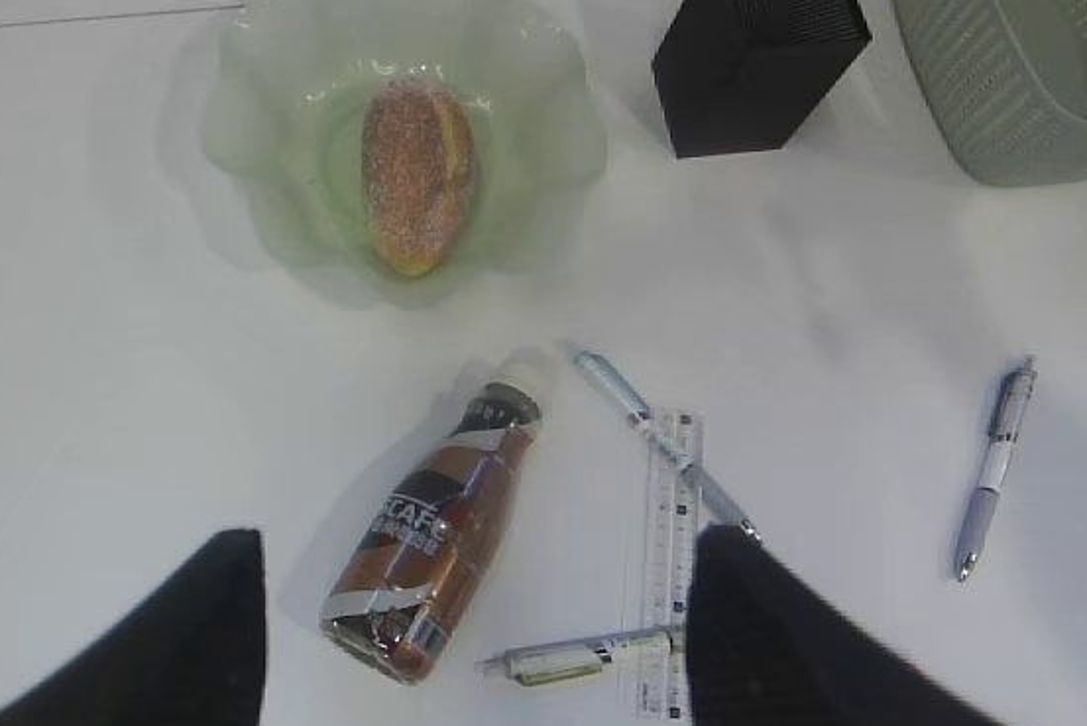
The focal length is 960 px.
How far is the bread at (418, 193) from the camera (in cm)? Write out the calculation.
Actual span ≈ 10.8 cm
Opposite edges: (418, 79), (418, 274)
Span in pixels = 274 − 79 = 195 px
Distance = focal length × actual span / span in pixels = 960 × 10.8 / 195 = 53.2 cm
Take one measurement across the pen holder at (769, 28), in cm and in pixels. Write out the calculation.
Actual span ≈ 12.7 cm
Opposite edges: (657, 52), (869, 32)
Span in pixels = √((869 − 657)² + (52 − 32)²) = 213 px
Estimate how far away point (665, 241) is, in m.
0.580
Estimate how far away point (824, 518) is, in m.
0.530
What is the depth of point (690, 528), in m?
0.516
